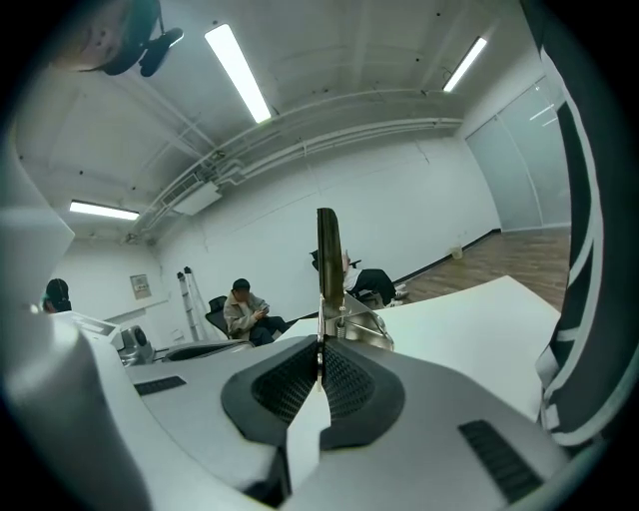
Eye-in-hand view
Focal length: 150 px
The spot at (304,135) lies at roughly 2.30 metres from the camera.
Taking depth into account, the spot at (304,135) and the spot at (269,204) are 1.44 metres apart.
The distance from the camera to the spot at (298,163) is 2.56 metres.
